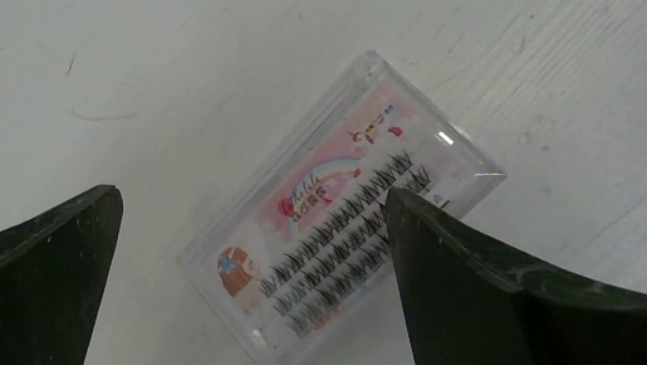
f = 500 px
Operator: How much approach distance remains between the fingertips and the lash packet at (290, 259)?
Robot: Approximately 0.8cm.
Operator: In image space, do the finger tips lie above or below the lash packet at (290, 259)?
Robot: Above.
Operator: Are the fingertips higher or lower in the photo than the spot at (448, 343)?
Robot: Higher.
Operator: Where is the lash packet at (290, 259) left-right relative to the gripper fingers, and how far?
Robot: 1.4cm to the right.
